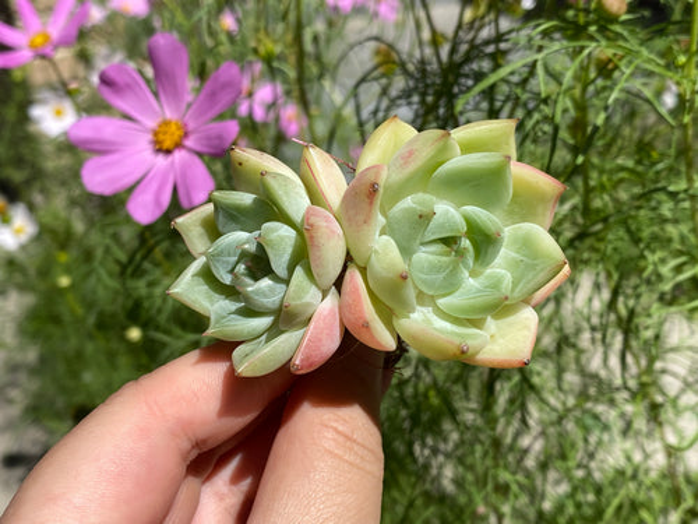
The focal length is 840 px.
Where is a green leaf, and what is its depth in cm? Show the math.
Location: (439, 333)
Edge pixels: (394, 320), (485, 345)
Span in the image = √((485 − 394)² + (345 − 320)²) = 94 px
True span ≈ 2.1 cm
Depth = focal length × true span ÷ span in the image = 840 × 2.1 ÷ 94 = 18.8 cm
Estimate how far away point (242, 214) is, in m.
0.203
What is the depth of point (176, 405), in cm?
22.6
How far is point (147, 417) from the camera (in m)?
0.224
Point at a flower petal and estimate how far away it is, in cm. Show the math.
Location: (171, 73)
Edge pixels: (164, 32), (177, 118)
Span in the image = √((177 − 164)² + (118 − 32)²) = 87 px
True span ≈ 2.9 cm
Depth = focal length × true span ÷ span in the image = 840 × 2.9 ÷ 87 = 28.0 cm
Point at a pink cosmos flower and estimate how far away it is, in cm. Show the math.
Location: (158, 132)
Edge pixels: (109, 194), (226, 62)
Span in the image = √((226 − 109)² + (194 − 62)²) = 176 px
True span ≈ 6.0 cm
Depth = focal length × true span ÷ span in the image = 840 × 6.0 ÷ 176 = 28.6 cm
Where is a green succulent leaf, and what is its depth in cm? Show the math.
Location: (363, 211)
Edge pixels: (356, 262), (370, 166)
Span in the image = √((370 − 356)² + (262 − 166)²) = 97 px
True span ≈ 2.1 cm
Depth = focal length × true span ÷ span in the image = 840 × 2.1 ÷ 97 = 18.2 cm
